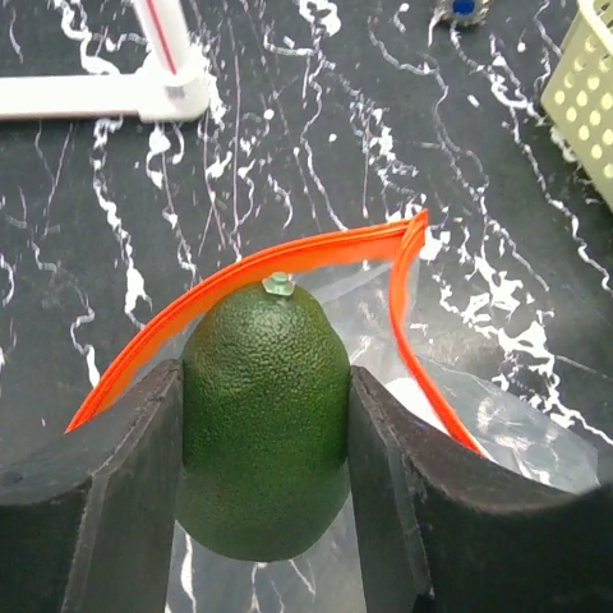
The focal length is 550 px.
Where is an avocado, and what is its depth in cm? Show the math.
Pixel: (263, 478)
Edge pixels: (260, 561), (269, 280)
Size in pixels = √((269 − 260)² + (561 − 280)²) = 281 px
True size ≈ 7.3 cm
Distance = focal length × true size ÷ size in pixels = 550 × 7.3 ÷ 281 = 14.3 cm
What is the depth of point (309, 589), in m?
0.298
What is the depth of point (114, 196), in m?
0.377
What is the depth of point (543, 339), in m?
0.331
